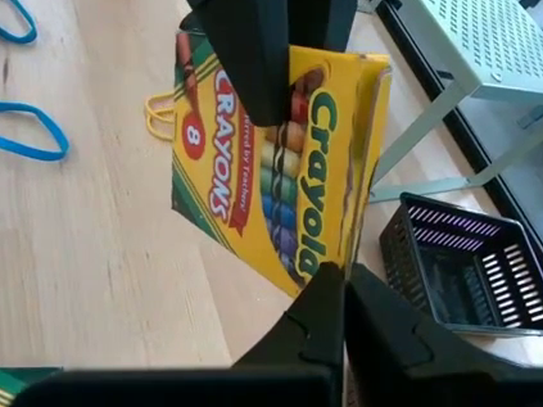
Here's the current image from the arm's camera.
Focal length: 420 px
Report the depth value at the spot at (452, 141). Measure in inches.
Approx. 20.7 in
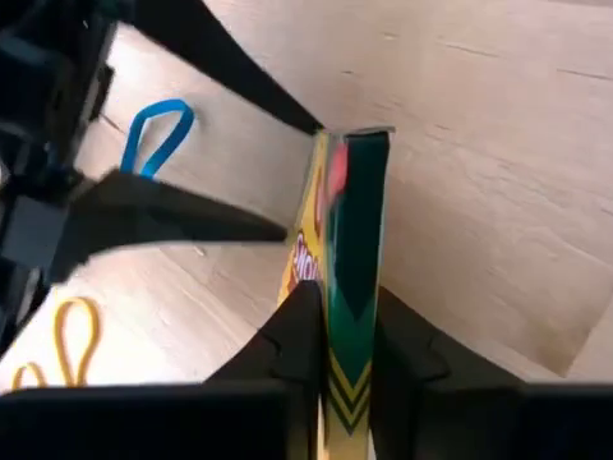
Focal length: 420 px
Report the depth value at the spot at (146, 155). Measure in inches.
Approx. 8.6 in
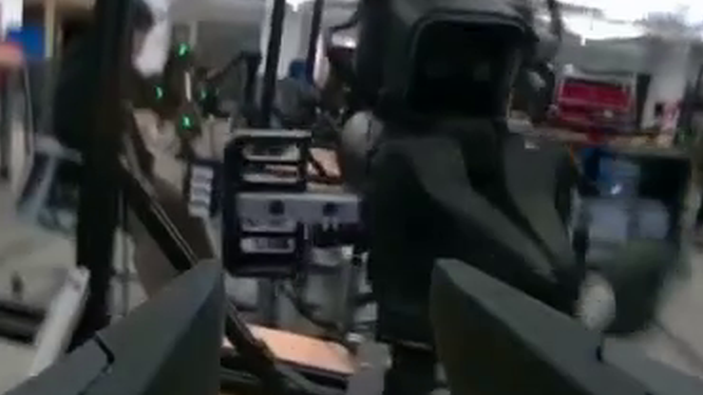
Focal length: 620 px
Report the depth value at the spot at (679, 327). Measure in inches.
Approx. 145.9 in
